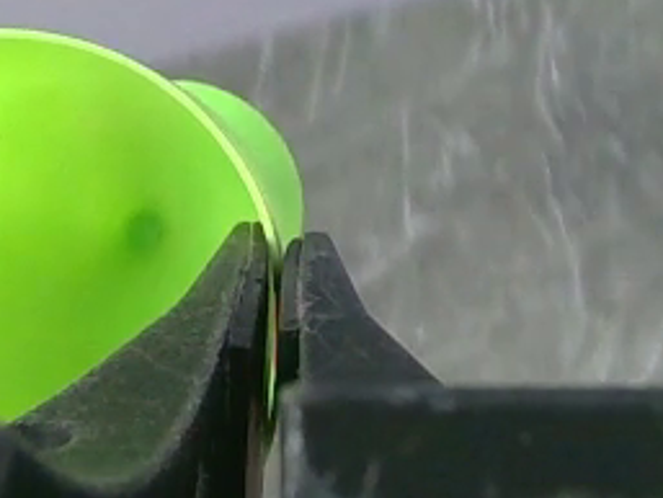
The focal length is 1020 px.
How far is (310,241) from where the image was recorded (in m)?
0.138

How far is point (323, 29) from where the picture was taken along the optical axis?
764 mm

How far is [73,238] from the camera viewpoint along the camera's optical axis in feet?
0.602

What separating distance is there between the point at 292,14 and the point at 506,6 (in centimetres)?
16.1

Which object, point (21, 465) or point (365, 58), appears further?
point (365, 58)

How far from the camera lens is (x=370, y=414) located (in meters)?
0.036

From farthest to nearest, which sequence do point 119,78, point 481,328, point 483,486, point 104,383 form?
point 481,328 → point 119,78 → point 104,383 → point 483,486

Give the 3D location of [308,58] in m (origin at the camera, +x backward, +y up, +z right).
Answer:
(-0.754, 0.144, -0.018)

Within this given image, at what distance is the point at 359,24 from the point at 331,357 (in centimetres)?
68.9

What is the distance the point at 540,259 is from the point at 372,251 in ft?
0.351

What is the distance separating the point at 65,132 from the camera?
0.170m

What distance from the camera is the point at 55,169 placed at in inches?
6.89

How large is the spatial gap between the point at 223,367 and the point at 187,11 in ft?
2.233

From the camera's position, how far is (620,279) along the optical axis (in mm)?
621

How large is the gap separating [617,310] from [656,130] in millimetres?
133

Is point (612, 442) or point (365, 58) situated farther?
point (365, 58)

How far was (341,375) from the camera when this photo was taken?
0.296 ft

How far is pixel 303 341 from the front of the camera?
99 mm

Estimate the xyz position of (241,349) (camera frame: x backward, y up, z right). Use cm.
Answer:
(-10.0, -0.9, -0.9)

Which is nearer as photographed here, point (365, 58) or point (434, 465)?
point (434, 465)

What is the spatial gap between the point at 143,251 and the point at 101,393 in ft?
0.345

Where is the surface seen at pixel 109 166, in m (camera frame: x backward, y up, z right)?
(-0.179, 0.015, -0.039)

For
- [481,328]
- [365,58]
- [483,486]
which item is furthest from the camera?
[365,58]
